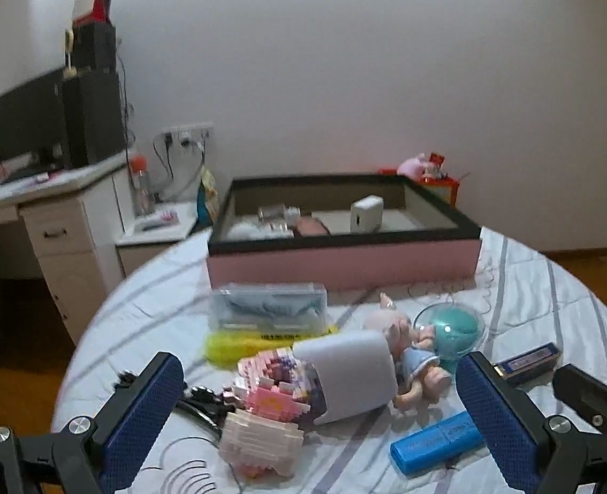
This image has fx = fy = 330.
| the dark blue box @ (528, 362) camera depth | 0.190 m |
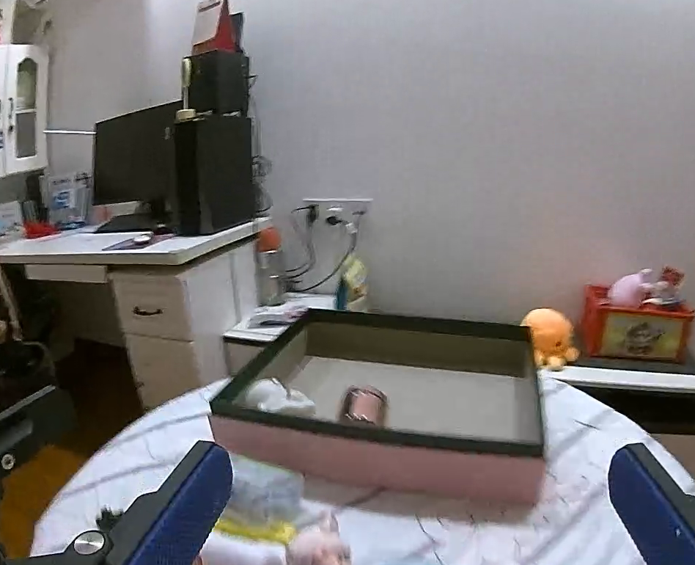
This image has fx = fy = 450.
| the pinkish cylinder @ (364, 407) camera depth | 0.384 m |
